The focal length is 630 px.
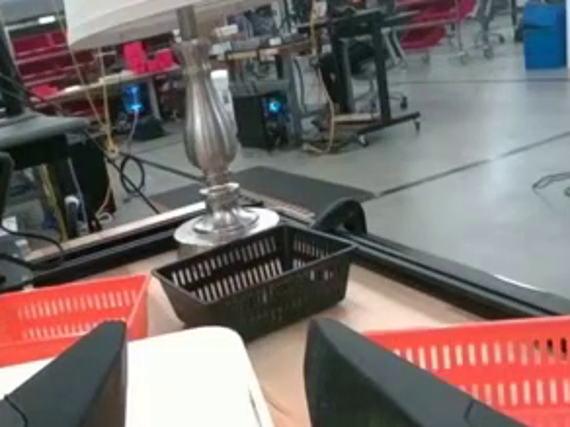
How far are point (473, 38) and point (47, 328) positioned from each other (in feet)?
18.965

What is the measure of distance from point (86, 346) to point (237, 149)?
0.647m

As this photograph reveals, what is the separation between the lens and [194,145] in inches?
27.60

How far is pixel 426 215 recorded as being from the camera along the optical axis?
3.309m

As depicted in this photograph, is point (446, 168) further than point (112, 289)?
Yes

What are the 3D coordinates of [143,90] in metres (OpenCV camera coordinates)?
(-1.027, -0.889, 4.487)

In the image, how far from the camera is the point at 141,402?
0.340 metres

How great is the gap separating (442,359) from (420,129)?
14.635 ft

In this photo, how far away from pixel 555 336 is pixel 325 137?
14.239 ft

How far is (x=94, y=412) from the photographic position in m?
0.071

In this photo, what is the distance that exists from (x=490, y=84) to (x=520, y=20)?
1.723ft

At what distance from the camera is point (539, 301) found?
1.707 ft

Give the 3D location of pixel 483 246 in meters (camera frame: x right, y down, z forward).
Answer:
(0.809, 0.145, 2.878)

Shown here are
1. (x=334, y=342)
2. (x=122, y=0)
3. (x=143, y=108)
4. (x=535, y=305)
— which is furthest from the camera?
(x=143, y=108)

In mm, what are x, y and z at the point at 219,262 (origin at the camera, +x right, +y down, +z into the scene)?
(-66, 48, 620)

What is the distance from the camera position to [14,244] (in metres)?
0.780

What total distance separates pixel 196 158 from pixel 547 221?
104.34 inches

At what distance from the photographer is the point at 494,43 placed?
19.201 feet

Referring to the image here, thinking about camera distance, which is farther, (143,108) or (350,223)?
(143,108)

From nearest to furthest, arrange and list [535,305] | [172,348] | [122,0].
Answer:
[172,348] < [535,305] < [122,0]

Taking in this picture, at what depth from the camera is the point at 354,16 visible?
15.240ft

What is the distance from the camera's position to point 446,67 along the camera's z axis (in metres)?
5.871

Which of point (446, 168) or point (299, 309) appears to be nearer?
point (299, 309)
